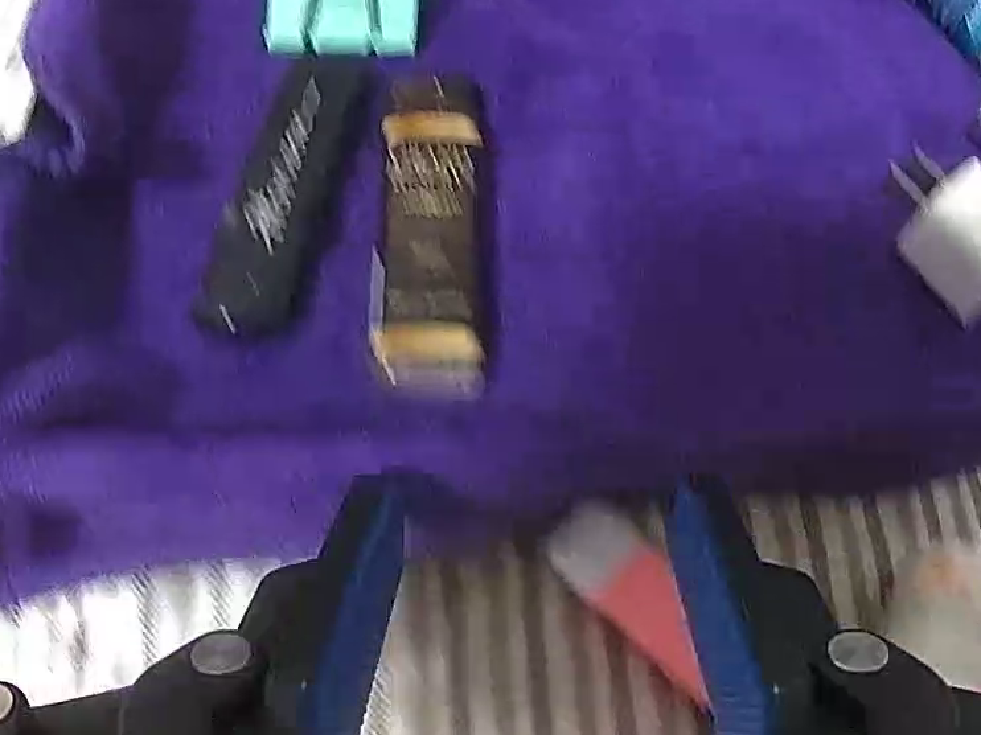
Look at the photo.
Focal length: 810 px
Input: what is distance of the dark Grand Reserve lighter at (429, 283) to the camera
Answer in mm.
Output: 170 mm.
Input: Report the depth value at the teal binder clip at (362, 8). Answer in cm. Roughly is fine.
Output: 21 cm.
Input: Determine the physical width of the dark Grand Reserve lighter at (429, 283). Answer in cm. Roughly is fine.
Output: 2 cm.
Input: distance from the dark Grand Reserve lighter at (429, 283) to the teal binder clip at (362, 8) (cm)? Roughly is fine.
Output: 9 cm.
